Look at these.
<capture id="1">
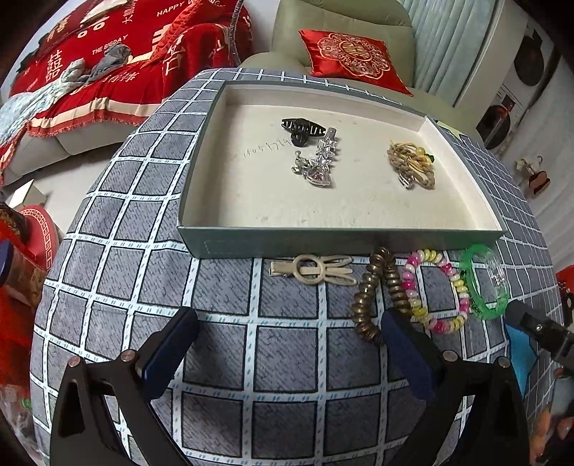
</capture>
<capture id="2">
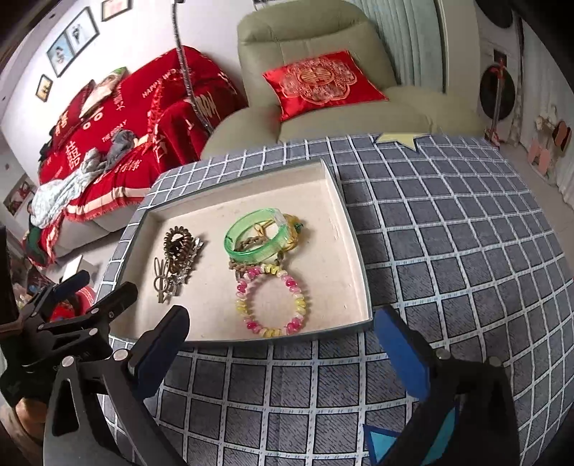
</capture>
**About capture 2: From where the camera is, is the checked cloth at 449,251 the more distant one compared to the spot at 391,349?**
yes

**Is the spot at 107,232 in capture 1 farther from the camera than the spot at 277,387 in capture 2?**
no

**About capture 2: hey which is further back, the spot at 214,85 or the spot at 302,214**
spot at 214,85

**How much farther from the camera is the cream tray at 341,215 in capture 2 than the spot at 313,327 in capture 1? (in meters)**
0.102

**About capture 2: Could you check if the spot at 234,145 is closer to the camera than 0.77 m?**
yes

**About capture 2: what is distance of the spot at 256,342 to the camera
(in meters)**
0.157

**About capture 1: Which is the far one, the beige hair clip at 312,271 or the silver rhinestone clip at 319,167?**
silver rhinestone clip

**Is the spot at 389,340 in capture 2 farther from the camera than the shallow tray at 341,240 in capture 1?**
no

